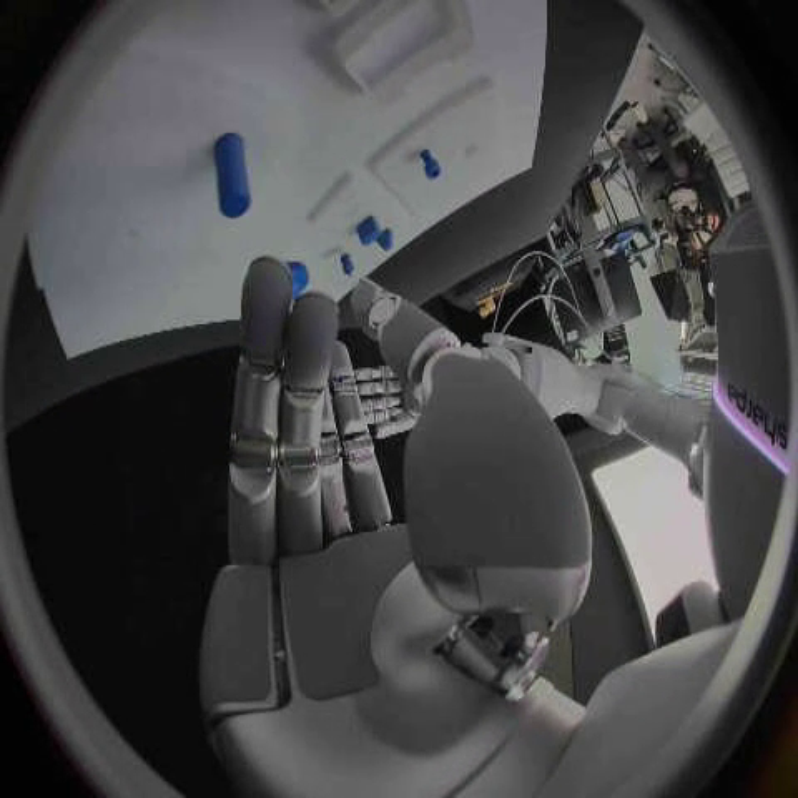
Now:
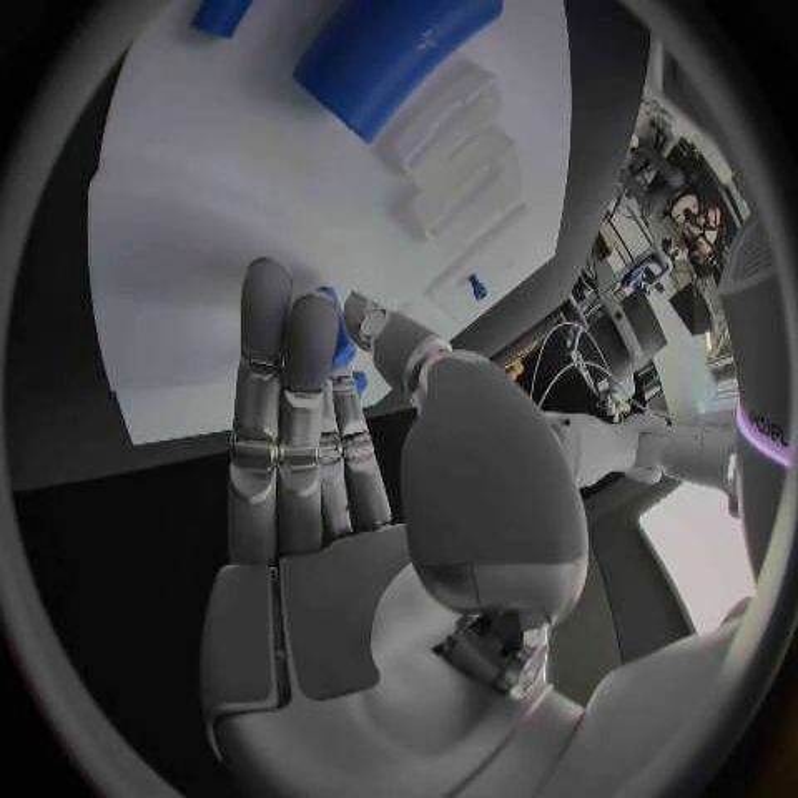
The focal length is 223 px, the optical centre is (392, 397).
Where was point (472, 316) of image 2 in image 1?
[430, 212]
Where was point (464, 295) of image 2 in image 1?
[416, 174]
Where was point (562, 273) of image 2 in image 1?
[538, 196]
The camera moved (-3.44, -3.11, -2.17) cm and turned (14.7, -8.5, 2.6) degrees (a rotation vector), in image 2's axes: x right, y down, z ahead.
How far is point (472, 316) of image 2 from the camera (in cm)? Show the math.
Match in image 1: (430, 212)
Lens distortion: too large to triangulate
Depth ≈ 31.3 cm
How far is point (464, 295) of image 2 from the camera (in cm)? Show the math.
Match in image 1: (416, 174)
Lens distortion: too large to triangulate
Depth ≈ 23.7 cm
